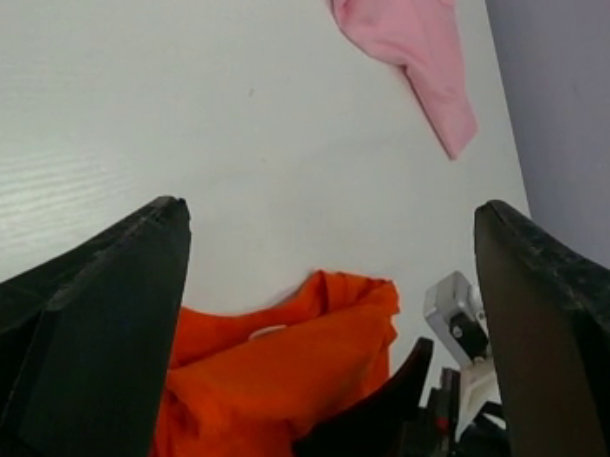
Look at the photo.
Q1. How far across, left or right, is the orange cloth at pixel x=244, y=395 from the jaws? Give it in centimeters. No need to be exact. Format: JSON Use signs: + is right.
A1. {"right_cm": -6}

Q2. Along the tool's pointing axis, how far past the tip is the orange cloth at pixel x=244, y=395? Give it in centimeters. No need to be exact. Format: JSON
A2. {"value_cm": 4}

